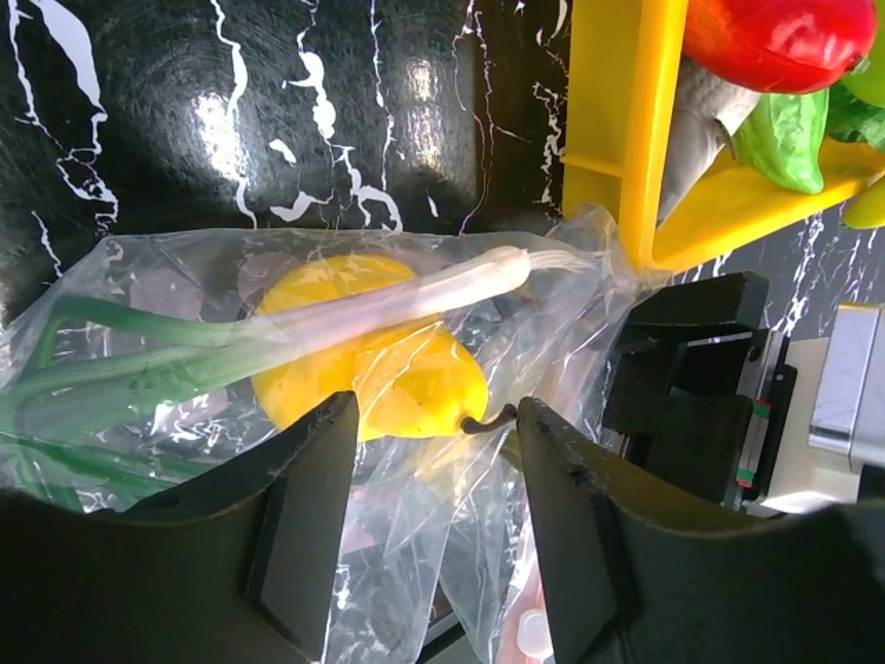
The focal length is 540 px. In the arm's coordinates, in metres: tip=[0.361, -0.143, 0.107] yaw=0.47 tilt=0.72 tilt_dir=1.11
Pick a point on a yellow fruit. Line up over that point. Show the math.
Yellow fruit: pixel (416, 381)
Going straight down, the gripper lands at: (385, 363)
Gap right in the image ≈ 0.008 m
Gap up in the image ≈ -0.006 m
Image right, in the arm's axes = (cos(yaw), sin(yaw)) = (cos(0.47), sin(0.47)) = (0.892, 0.453)
Image up, in the arm's axes = (-sin(yaw), cos(yaw)) = (-0.453, 0.892)
Move = gap right * image right + gap up * image up = 0.008 * (0.892, 0.453) + (-0.006) * (-0.453, 0.892) = (0.010, -0.002) m
Goal = tip + move = (0.361, -0.143) + (0.010, -0.002) = (0.371, -0.145) m
Length of the move = sqrt(0.010^2 + (-0.002)^2) = 0.010 m
Lined up before the move (within 0.02 m)? 0.010 < 0.02, so yes
